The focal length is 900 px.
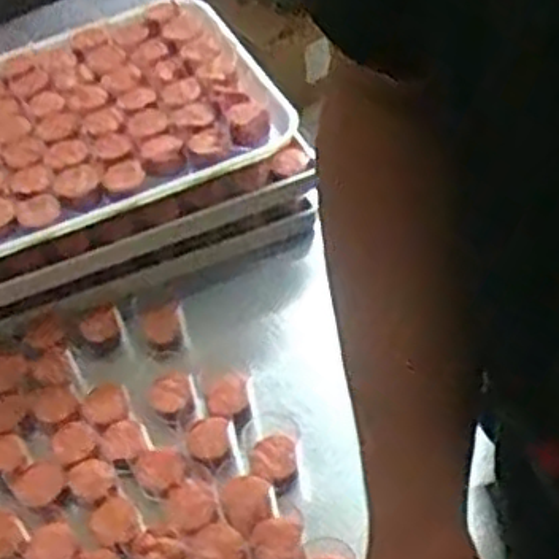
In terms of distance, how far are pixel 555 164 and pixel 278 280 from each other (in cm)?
44.6

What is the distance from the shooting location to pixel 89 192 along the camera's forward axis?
81.8 centimetres

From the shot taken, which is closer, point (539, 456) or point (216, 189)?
point (539, 456)

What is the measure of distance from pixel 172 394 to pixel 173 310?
0.365 feet

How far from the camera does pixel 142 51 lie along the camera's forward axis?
3.138 feet

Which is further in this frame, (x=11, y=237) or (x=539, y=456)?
(x=11, y=237)

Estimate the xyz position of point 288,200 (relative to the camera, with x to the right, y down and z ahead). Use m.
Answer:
(0.008, -0.076, 0.895)

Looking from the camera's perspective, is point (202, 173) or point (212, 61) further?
point (212, 61)

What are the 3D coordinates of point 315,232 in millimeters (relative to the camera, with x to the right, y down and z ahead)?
(35, -46, 913)

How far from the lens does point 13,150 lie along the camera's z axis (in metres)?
0.858

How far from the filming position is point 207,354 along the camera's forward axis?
0.831 meters

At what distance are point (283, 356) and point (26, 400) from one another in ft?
0.789

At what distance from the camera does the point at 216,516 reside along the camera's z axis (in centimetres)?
68.3

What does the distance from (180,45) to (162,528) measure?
51.0cm

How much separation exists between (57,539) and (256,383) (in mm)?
205

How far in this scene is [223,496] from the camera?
0.691 m

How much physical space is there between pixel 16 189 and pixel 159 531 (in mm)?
347

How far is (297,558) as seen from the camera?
64.9cm

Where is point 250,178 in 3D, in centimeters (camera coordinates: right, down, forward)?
(-2.8, -9.5, 86.3)

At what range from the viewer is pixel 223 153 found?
2.731 feet

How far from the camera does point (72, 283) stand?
32.79 inches

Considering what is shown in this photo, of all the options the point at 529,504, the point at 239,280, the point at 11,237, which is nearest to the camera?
the point at 529,504

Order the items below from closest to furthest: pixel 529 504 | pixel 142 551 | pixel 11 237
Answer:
pixel 529 504 < pixel 142 551 < pixel 11 237
